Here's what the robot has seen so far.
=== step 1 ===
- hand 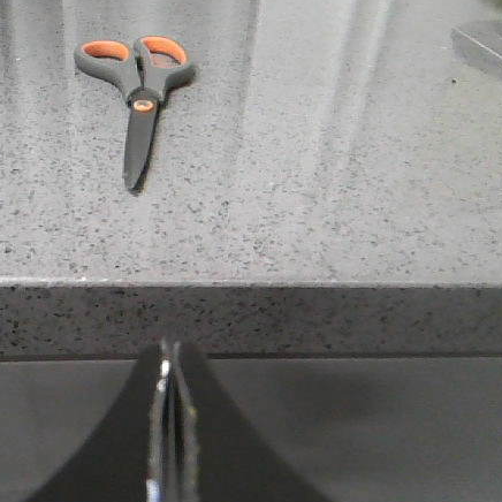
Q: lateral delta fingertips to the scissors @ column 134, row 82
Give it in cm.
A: Left 1.9 centimetres
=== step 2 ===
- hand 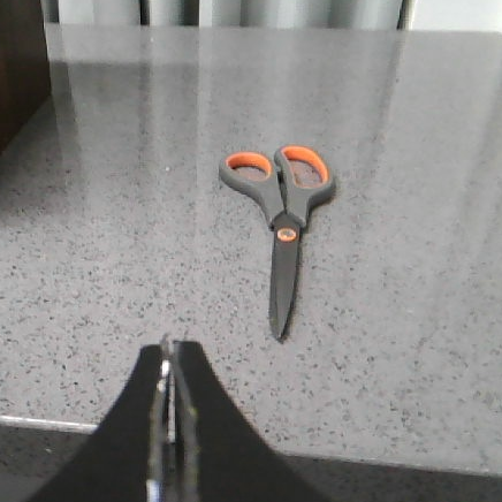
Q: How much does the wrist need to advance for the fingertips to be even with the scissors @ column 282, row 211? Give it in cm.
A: 24.0 centimetres
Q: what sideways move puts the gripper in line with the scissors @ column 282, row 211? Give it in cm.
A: Right 7.4 centimetres
